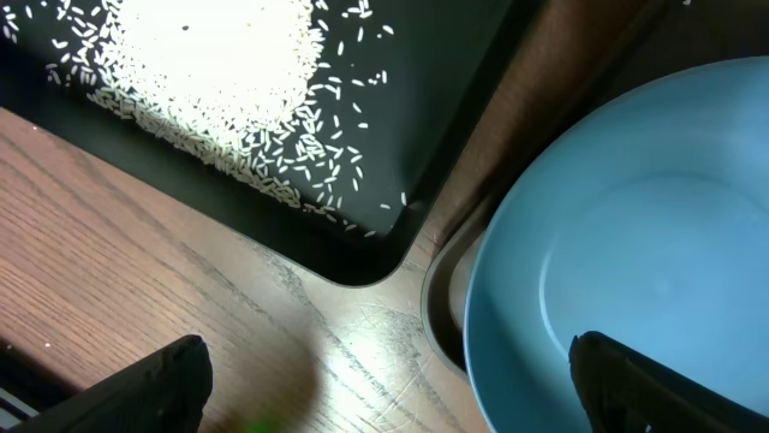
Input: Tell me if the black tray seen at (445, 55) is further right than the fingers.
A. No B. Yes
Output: B.
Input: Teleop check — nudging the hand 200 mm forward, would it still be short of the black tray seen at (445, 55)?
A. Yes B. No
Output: B.
